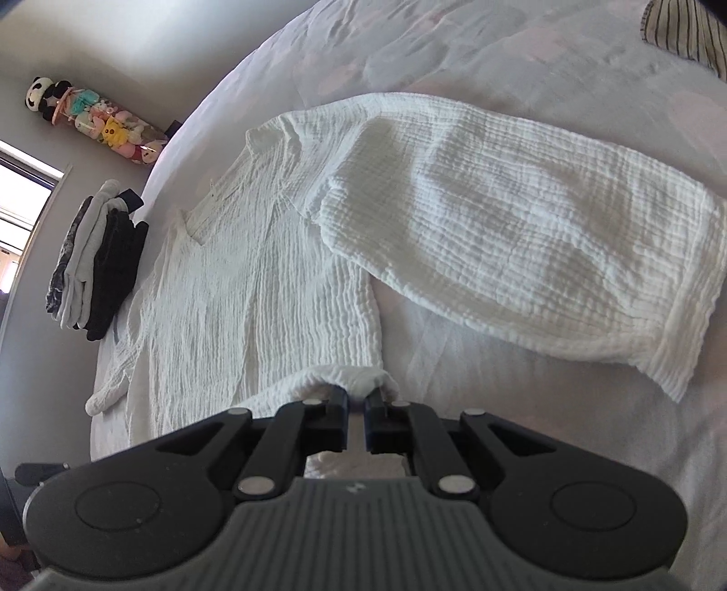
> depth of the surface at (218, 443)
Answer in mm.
Roughly 70 mm
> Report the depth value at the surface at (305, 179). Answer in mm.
Roughly 355 mm
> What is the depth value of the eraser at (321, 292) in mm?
No eraser visible
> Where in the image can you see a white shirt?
(254, 272)
